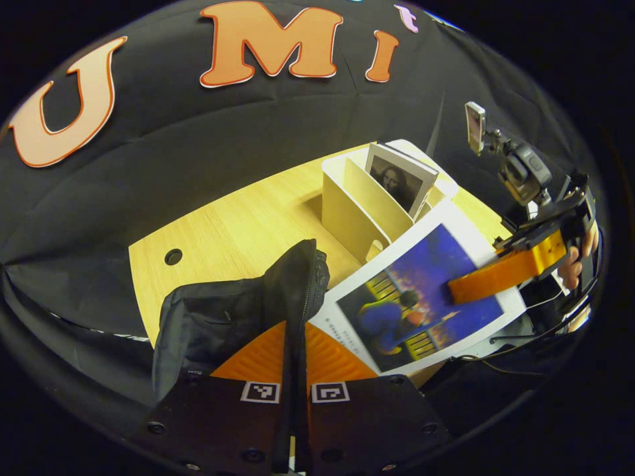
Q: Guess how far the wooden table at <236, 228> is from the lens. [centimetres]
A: Around 51.9 cm.
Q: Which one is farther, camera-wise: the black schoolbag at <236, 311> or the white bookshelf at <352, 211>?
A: The white bookshelf.
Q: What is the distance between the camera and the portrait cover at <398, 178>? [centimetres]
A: Around 41.2 cm.
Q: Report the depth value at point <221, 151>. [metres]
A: Around 0.442 m.
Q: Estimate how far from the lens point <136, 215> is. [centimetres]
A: Around 40.1 cm.
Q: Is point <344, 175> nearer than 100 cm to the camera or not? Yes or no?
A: Yes.
